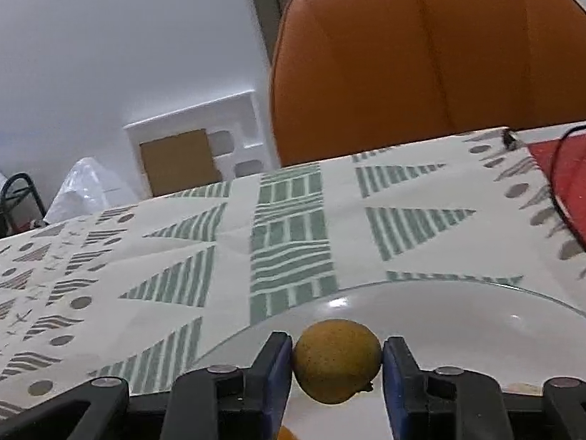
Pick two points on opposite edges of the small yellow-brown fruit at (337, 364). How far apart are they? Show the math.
Real size: about 2.1 cm
Endpoints: (337, 318), (337, 403)
Size in pixels = 403 - 318 = 85 px
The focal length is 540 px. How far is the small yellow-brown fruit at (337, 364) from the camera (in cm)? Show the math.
Distance = focal length * real size / size in pixels = 540 * 2.1 / 85 = 13.3 cm
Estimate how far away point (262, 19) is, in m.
1.56
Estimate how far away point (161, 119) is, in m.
1.67
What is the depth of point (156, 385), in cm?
27.4
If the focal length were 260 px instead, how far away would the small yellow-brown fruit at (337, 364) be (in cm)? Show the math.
Distance = focal length * real size / size in pixels = 260 * 2.1 / 85 = 6.4 cm
